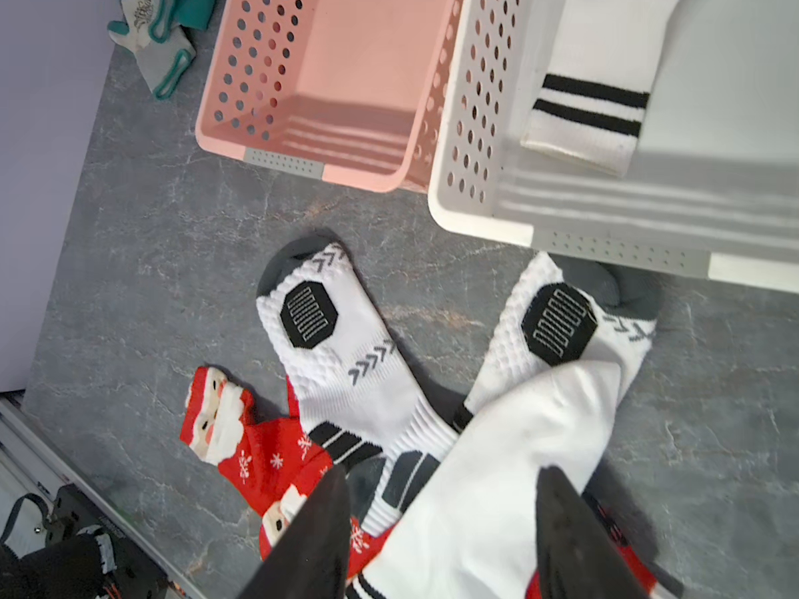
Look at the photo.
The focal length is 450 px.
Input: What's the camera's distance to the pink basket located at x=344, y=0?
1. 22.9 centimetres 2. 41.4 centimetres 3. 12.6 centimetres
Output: 2
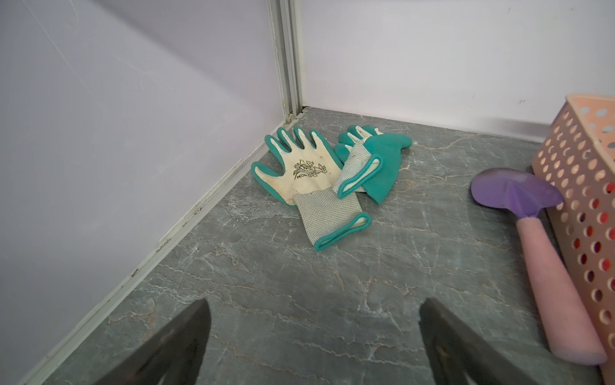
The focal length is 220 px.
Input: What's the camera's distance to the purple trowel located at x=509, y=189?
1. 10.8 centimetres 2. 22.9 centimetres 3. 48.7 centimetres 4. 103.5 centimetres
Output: 2
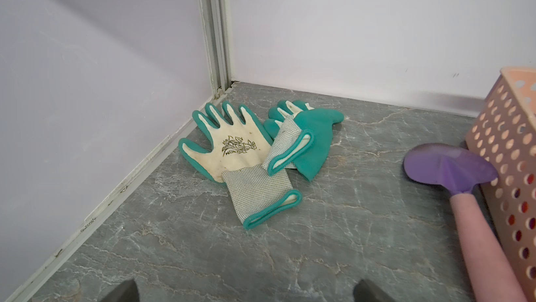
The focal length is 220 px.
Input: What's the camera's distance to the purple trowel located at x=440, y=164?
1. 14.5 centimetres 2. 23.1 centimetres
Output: 2
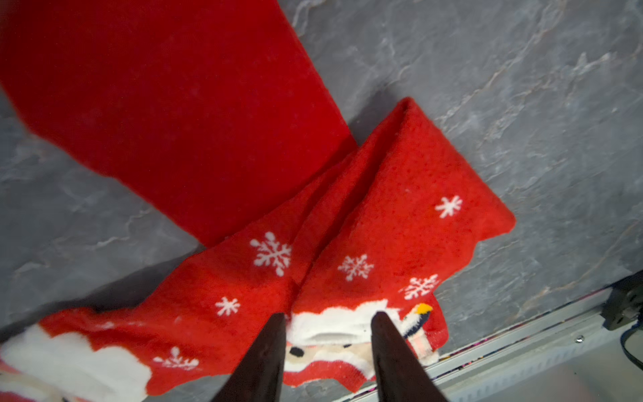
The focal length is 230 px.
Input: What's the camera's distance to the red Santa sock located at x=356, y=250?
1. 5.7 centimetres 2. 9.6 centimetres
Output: 2
